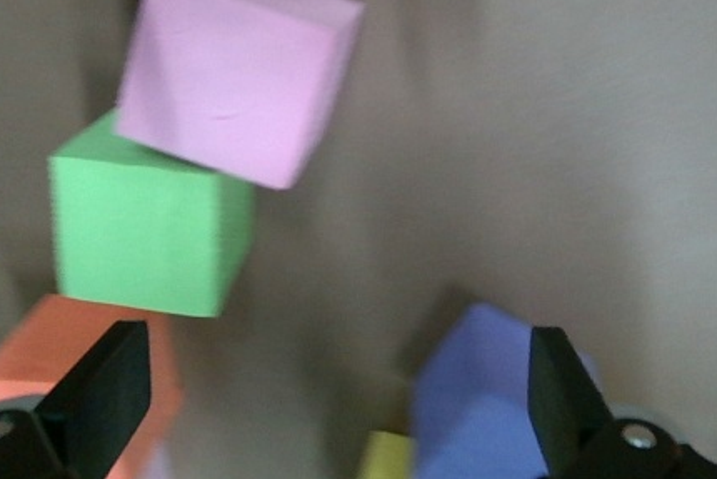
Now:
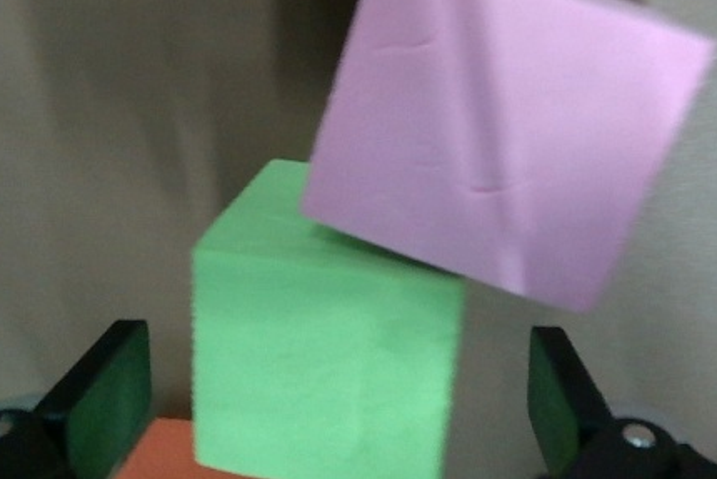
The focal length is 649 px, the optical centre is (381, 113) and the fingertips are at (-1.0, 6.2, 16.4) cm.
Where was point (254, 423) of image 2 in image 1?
[99, 267]
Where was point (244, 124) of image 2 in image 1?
[105, 72]
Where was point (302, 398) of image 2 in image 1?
[128, 249]
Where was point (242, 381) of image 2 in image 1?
[90, 240]
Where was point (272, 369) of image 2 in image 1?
[107, 231]
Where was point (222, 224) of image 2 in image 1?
[73, 139]
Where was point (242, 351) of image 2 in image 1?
[88, 220]
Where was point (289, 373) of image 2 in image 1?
[118, 233]
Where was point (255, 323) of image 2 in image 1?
[94, 202]
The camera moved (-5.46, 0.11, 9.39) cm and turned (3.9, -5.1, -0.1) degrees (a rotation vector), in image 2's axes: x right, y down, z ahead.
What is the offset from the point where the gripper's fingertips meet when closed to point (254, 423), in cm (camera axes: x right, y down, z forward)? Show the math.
Match in image 1: (99, 267)
Lens distortion: small
Without the rotation = (99, 267) rotated by (-3.9, 5.1, 0.1) degrees = (161, 308)
Parallax in y = 308 - 423 = -115 px
Pixels from centre = 308 - 113 = 195 px
Depth = (focal length * move down - pixels from centre * move ahead) / parallax = (649 * 0.11 - 195 * 9.39) / (-115) = (71.39 - 1831.05) / (-115) = -1759.66 / (-115) = 15.3 cm
Right of the camera = (x - centre x) * depth / focal length = (254 - 381) * 15.3 / 649 = -3.0 cm
Down from the camera = (y - centre y) * depth / focal length = (423 - 113) * 15.3 / 649 = 7.3 cm
Offset = (right, down, depth) - fingertips = (-3.0, 7.3, 15.3) - (-1.0, 6.2, 16.4) = (-2.0, 1.1, -1.1) cm
Would closing now pinch that exact spot? maybe
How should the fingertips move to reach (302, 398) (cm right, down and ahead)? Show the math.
Match in image 1: (128, 249)
Lens distortion: small
Without the rotation = (128, 249) rotated by (-3.9, 5.1, 0.1) degrees = (189, 291)
Parallax in x = 189 - 302 = -113 px
Pixels from centre = 189 - 381 = -192 px
Depth = (focal length * move right - pixels from centre * move ahead) / parallax = (649 * (-5.46) - (-192) * 9.39) / (-113) = (-3543.54 - (-1802.88)) / (-113) = -1740.66 / (-113) = 15.4 cm
Right of the camera = (x - centre x) * depth / focal length = (302 - 381) * 15.4 / 649 = -1.9 cm
Down from the camera = (y - centre y) * depth / focal length = (398 - 113) * 15.4 / 649 = 6.8 cm
Offset = (right, down, depth) - fingertips = (-1.9, 6.8, 15.4) - (-1.0, 6.2, 16.4) = (-0.9, 0.6, -1.0) cm
Would closing now pinch that exact spot? yes
